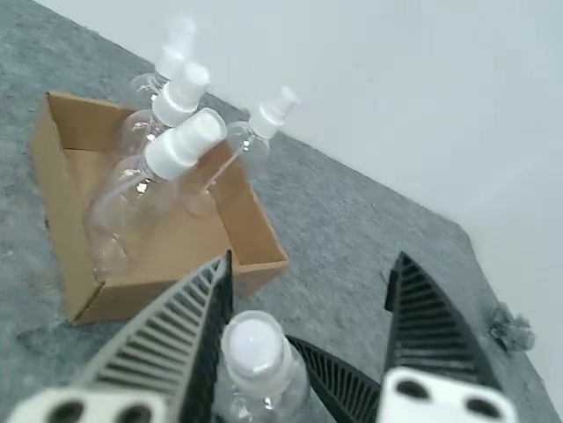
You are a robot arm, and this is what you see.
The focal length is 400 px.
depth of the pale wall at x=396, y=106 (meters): 0.644
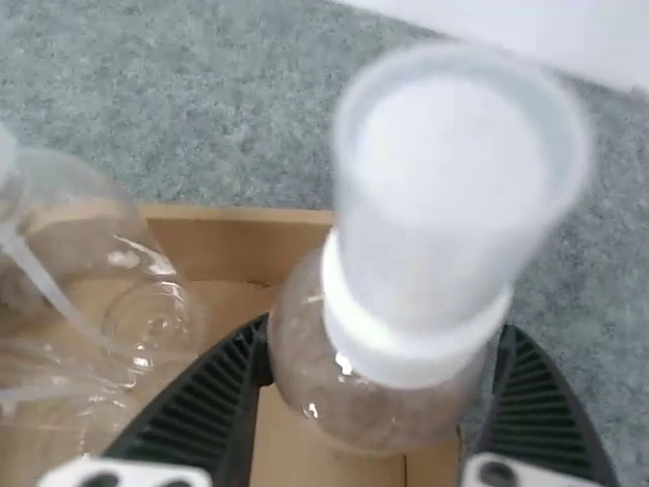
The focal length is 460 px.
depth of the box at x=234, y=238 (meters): 0.144
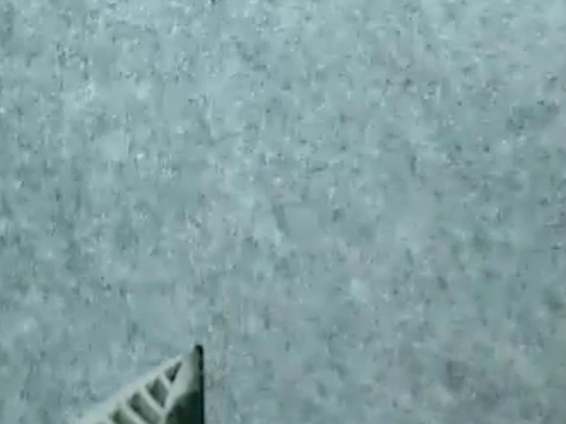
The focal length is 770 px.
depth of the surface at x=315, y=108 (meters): 0.235
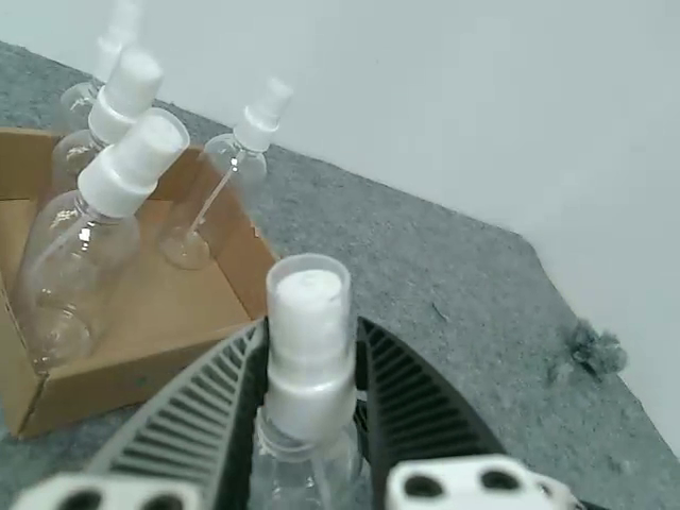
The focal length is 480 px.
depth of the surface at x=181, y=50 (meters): 0.501
